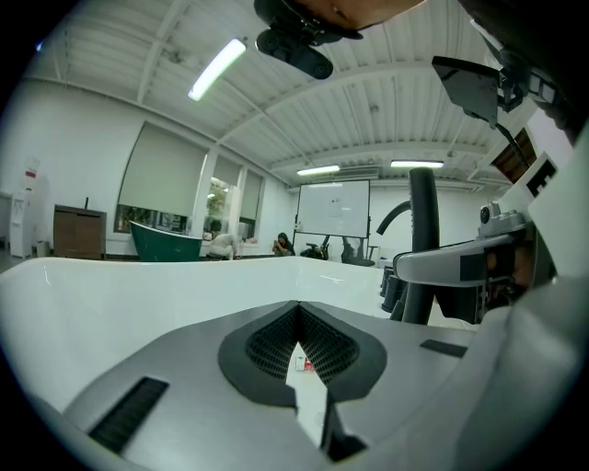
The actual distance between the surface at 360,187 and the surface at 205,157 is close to 10.6 ft.
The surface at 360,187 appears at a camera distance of 6.3 ft.
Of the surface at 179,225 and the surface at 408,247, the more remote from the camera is the surface at 408,247.
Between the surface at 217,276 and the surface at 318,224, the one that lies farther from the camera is the surface at 318,224.
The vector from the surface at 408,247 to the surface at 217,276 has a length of 13.3 ft.
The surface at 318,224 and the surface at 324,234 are 0.6 ft apart.
